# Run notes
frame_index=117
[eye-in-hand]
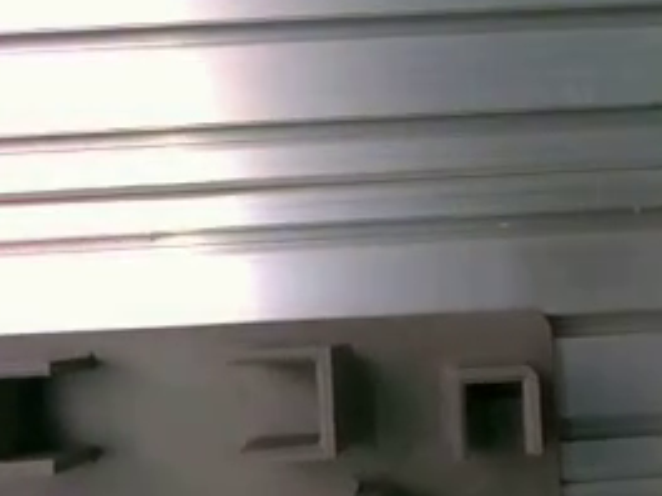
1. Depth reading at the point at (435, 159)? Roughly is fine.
Around 38 centimeters.
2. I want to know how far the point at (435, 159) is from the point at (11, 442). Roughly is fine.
Close to 18 centimeters.
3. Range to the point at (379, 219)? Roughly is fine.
Looks like 38 centimeters.
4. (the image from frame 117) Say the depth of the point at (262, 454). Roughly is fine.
About 35 centimeters from the camera.
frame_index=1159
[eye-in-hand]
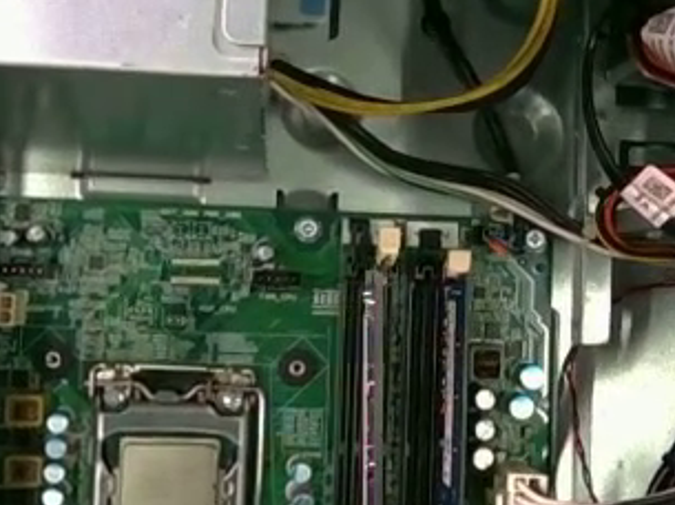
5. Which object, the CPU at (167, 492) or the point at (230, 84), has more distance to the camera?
My answer is the CPU at (167, 492).
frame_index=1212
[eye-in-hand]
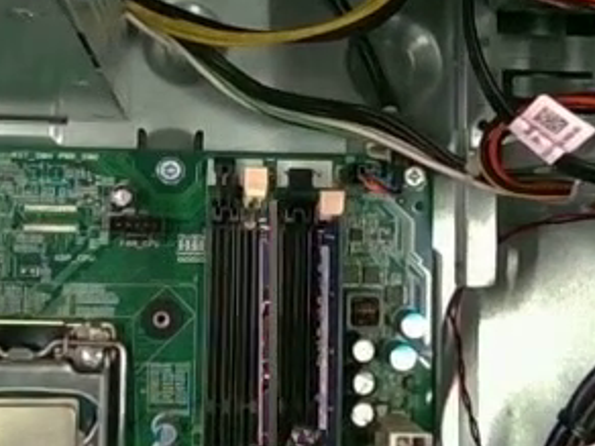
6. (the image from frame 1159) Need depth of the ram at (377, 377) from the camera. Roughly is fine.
Close to 27 centimeters.
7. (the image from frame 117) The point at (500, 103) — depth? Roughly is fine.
About 38 centimeters.
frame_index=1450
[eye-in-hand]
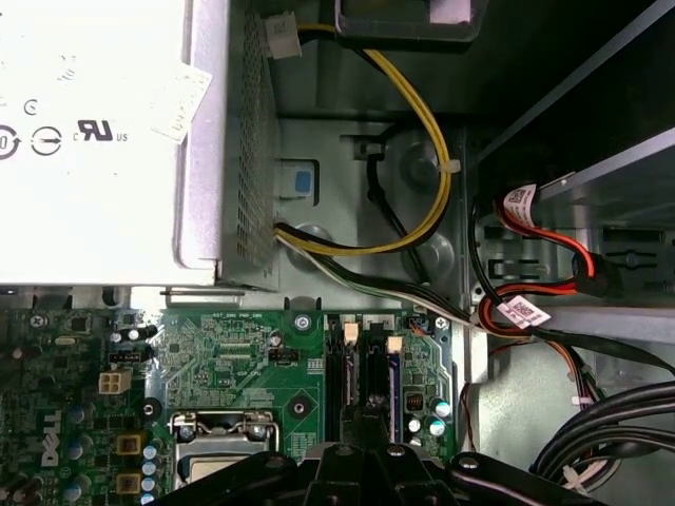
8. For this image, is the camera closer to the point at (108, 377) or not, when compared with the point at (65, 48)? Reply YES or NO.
NO
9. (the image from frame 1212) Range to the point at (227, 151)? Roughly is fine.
Maybe 24 centimeters.
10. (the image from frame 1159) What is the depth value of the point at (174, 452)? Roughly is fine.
It's roughly 27 centimeters from the lens.
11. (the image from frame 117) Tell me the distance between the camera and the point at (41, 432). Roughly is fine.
Around 38 centimeters.
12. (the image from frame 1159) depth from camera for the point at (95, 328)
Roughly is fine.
The depth is 27 centimeters.
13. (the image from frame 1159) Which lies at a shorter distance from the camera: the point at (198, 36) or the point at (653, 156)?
The point at (198, 36) is the nearer one.
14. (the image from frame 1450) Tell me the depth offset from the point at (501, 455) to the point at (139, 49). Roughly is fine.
That's about -15 centimeters.
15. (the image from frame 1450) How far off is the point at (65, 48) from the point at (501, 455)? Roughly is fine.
It's about 26 centimeters.
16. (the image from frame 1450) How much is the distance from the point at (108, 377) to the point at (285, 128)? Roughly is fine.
Close to 16 centimeters.
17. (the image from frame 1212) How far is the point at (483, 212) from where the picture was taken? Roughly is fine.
Roughly 26 centimeters.
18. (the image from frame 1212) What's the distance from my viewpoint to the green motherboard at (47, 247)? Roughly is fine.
Looks like 23 centimeters.
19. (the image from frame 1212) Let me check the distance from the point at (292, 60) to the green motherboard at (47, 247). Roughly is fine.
Roughly 9 centimeters.
